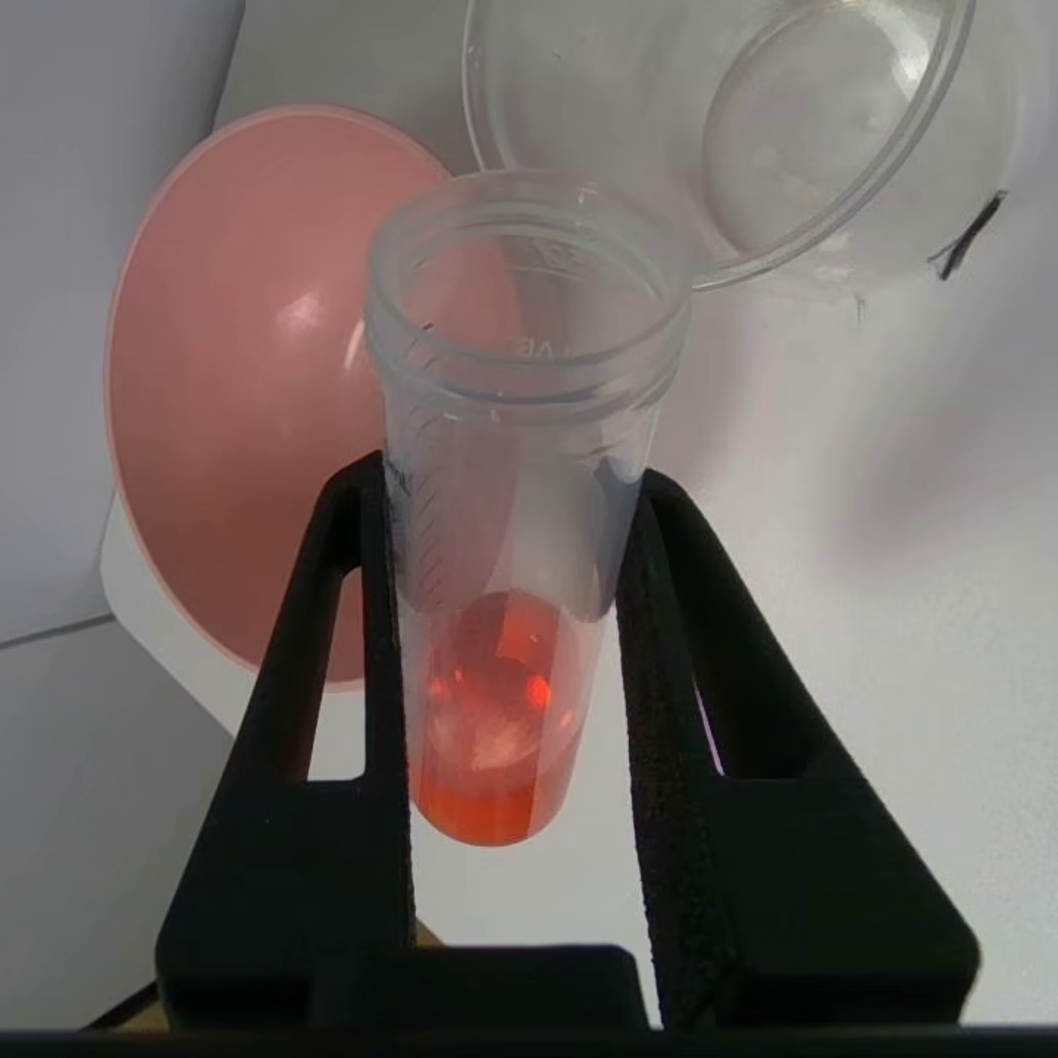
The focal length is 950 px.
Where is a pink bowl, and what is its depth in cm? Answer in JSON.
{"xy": [240, 372], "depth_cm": 31.0}
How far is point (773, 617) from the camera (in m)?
0.26
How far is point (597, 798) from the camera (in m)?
0.30
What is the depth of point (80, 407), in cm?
37.3
